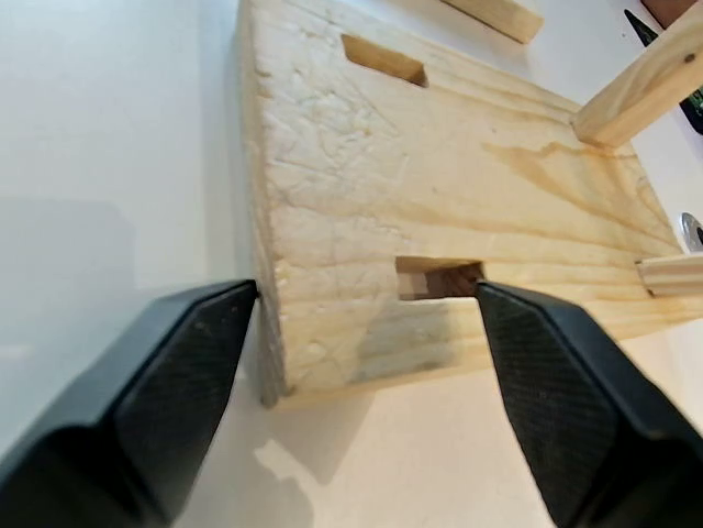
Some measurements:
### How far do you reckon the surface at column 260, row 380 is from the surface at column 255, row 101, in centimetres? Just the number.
8.0

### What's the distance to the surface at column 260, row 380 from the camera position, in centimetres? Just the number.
9.6

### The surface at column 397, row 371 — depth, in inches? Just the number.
3.5

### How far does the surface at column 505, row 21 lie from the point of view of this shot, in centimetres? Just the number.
22.9

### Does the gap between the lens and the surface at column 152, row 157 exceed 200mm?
no

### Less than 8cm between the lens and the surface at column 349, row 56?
no

